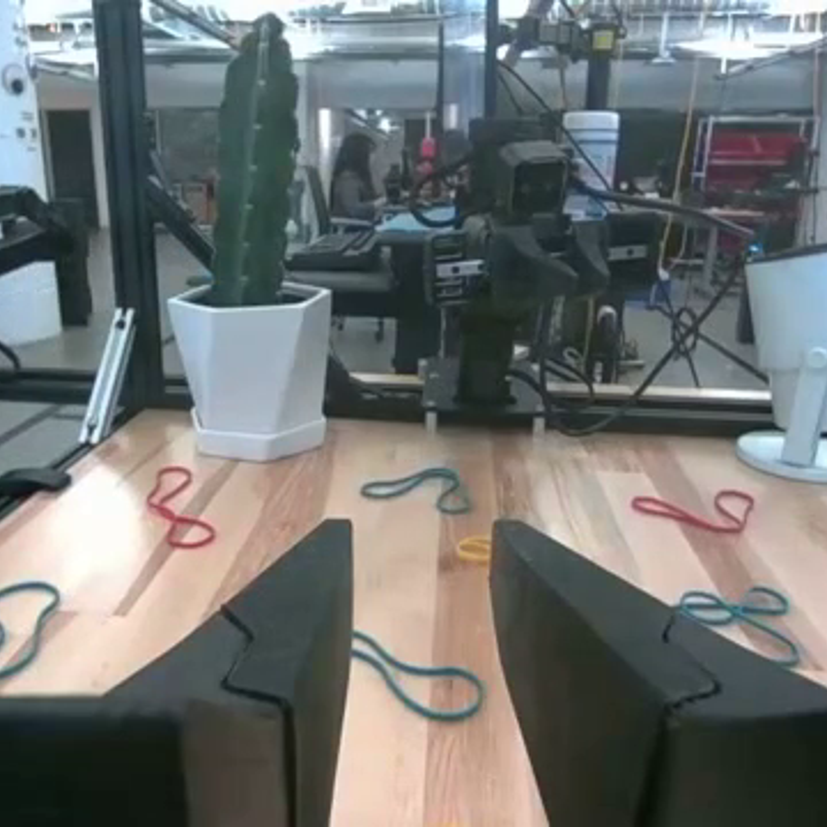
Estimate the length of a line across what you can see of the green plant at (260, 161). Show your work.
Physical span ≈ 6.2 cm
Edges: (219, 159), (292, 163)
Span in the image = √((292 - 219)² + (163 - 159)²) = 73 px
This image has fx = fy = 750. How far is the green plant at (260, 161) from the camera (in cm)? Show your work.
Depth = focal length × physical span / span in the image = 750 × 6.2 / 73 = 63.7 cm
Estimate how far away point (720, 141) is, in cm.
422.3
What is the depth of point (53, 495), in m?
0.588
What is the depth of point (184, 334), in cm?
64.9
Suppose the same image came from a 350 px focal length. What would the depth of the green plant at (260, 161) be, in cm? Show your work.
Depth = focal length × physical span / span in the image = 350 × 6.2 / 73 = 29.7 cm
